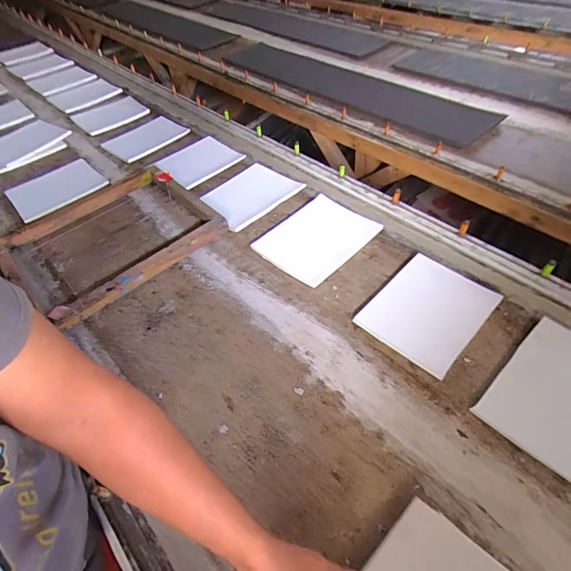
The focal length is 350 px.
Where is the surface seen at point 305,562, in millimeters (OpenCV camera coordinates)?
(23, 316, 400)

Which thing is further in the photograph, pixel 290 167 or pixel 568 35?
pixel 568 35

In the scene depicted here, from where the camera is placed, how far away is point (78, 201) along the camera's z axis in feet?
3.371

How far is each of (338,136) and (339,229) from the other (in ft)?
2.017

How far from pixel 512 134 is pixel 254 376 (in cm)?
117.0

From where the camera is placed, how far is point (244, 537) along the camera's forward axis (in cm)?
38.6

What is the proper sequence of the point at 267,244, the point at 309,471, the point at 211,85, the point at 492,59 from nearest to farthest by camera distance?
1. the point at 309,471
2. the point at 267,244
3. the point at 492,59
4. the point at 211,85

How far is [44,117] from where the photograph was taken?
1309 mm

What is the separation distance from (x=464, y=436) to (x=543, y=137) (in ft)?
3.575

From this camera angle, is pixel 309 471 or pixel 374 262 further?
pixel 374 262

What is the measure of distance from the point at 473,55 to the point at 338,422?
1.654m

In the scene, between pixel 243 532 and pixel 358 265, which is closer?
pixel 243 532

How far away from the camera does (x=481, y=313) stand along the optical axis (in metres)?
0.719

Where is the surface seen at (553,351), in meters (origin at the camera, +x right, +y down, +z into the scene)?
(0.492, 0.122, 0.644)

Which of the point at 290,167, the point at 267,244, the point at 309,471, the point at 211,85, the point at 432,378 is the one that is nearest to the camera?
the point at 309,471

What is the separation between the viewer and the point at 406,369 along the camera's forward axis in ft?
2.207

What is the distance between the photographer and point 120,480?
1.218 feet

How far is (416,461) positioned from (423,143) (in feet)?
3.325

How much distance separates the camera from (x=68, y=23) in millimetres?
2111

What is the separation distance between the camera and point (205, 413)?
64.5 centimetres

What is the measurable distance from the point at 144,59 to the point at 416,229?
5.980 feet

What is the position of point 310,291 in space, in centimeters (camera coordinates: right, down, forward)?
(5.7, 1.4, 80.6)

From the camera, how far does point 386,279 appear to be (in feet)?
2.651
